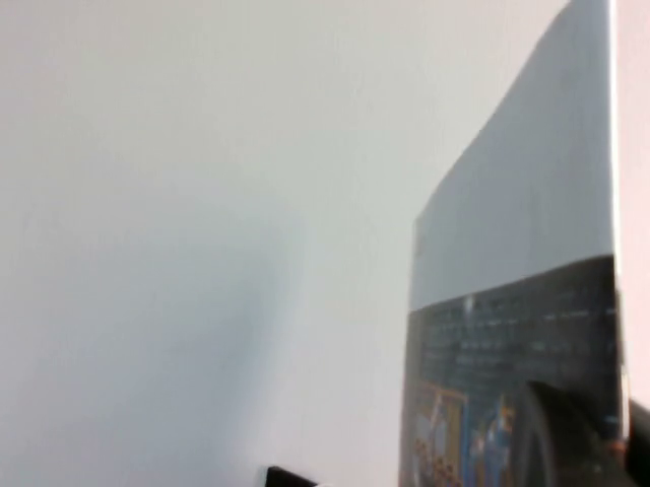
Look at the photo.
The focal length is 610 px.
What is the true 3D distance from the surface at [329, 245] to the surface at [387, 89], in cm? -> about 10.2 centimeters
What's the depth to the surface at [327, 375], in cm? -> about 37.3 centimeters
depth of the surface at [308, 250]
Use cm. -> about 37.4 centimeters
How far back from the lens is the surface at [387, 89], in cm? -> about 37.9 centimeters
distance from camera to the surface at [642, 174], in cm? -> about 37.5 centimeters
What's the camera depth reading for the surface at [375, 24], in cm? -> about 38.1 centimeters
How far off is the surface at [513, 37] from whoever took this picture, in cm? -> about 38.3 centimeters
